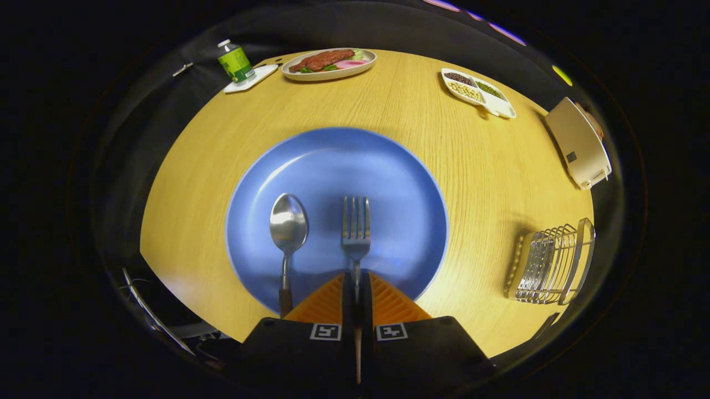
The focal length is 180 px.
From the camera, how far is the spot at pixel (307,322)? Tell me briefly.
=> Close to 74 mm.
Find the distance between the spot at pixel (262,279) and the camera. Tell me briefly.
=> 149 mm, roughly.
Give the depth of the blue plate seen at (333,166) relative to the camera. Tell me briefly.
=> The depth is 191 mm.
Tell me the distance from the camera to the spot at pixel (232,278). Tell me briefly.
=> I'd say 166 mm.
Say whether the metal fork seen at (355,233) is located less than 100 mm from the camera that shot this. Yes or no?
=> No
Give me the range from the camera to the metal spoon seen at (288,230). Tell me briefly.
=> The depth is 167 mm.
Give me the range from the camera to the spot at pixel (249,192). Tell me briefly.
=> 171 mm.
